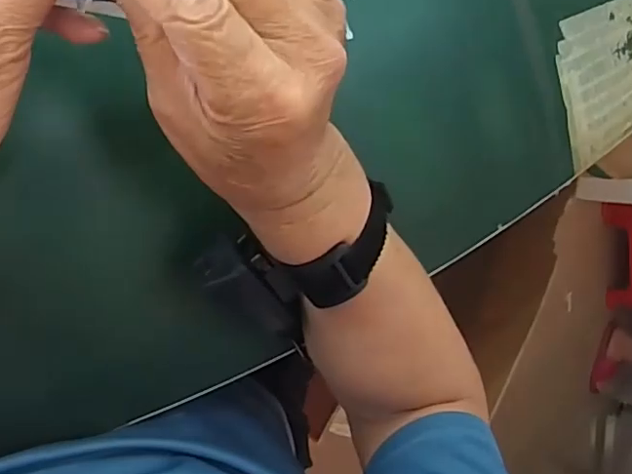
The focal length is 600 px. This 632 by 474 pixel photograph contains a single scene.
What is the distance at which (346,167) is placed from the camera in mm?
285

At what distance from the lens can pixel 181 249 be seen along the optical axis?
1.107ft

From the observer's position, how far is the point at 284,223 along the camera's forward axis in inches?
10.79

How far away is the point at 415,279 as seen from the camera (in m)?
0.340

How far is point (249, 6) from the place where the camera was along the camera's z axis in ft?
0.604

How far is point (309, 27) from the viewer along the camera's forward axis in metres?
0.195

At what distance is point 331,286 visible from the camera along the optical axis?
30.7cm

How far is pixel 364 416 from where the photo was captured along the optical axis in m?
0.393

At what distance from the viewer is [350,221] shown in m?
0.295
